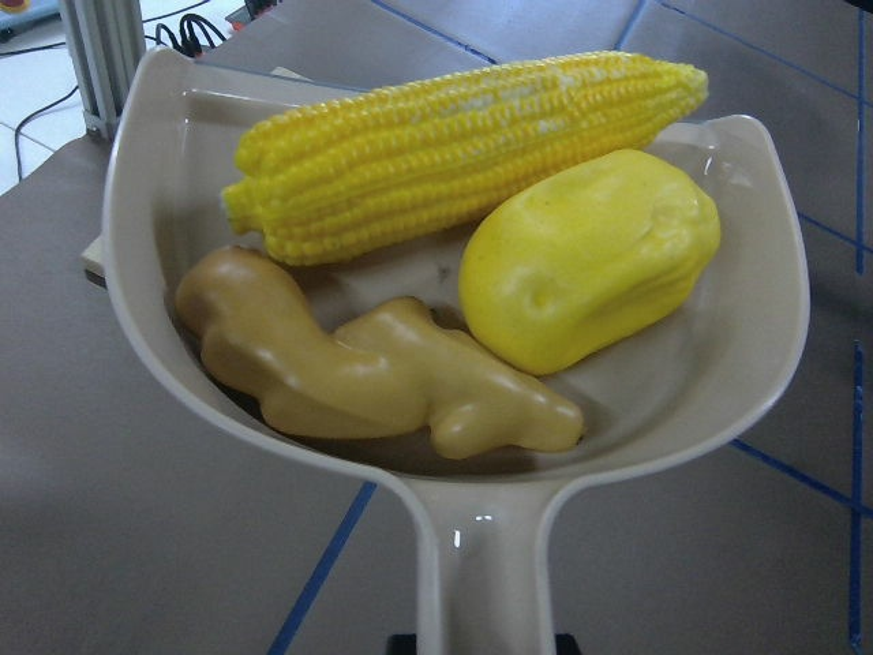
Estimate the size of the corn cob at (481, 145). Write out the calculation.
Real size ≈ 17.6 cm
Edges: (226, 206), (706, 92)
Apparent size = sqrt((706 - 226)^2 + (206 - 92)^2) = 493 px
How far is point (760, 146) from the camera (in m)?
0.23
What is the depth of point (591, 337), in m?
0.20
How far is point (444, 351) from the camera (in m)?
0.19
